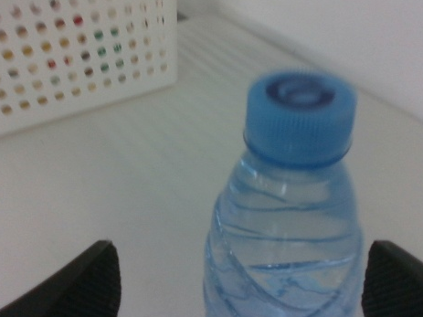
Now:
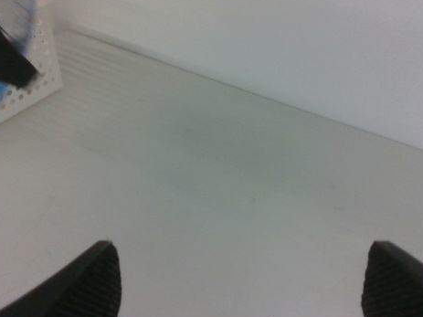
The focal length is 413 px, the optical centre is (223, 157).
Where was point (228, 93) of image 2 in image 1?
out of view
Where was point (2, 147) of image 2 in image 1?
[51, 151]
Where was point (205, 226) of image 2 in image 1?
out of view
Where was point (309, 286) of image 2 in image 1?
out of view
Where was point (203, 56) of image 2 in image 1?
[410, 69]
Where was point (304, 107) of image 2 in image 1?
out of view
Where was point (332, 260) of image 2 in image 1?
out of view
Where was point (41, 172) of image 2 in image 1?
[80, 209]
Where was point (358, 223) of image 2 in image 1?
out of view
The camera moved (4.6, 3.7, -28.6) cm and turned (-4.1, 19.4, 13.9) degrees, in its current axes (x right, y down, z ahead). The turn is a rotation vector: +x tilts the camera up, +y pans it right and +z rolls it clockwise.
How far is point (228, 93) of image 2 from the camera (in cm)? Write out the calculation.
Match in image 1: out of view, so can't triangulate
Depth by eye: about 68.7 cm
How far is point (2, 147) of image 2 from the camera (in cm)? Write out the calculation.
Match in image 1: (51, 151)
Lens distortion: small
Corrected for the turn = (51, 151) rotated by (4.1, -19.4, -13.9) degrees = (-147, 188)
Disparity in x = -147 - 2 = -149 px
Pixels from centre = -147 - 223 = -370 px
Depth = (focal length * move right - pixels from centre * move ahead) / disparity = (413 * 4.6 - (-370) * (-28.6)) / (-149) = (1899.8 - 10582) / (-149) = -8682.2 / (-149) = 58.3 cm
